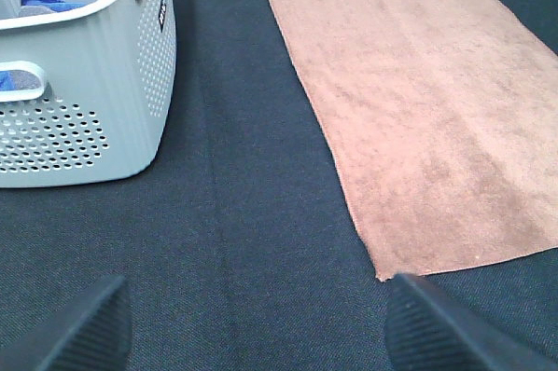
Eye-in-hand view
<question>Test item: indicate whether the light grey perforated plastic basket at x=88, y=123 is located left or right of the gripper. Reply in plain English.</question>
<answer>Compared with the jaws, the light grey perforated plastic basket at x=88, y=123 is off to the left.</answer>
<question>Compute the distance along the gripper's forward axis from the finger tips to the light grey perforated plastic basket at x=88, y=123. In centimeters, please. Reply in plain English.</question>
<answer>The fingertips would come level with the light grey perforated plastic basket at x=88, y=123 after a forward move of 28.7 cm.</answer>
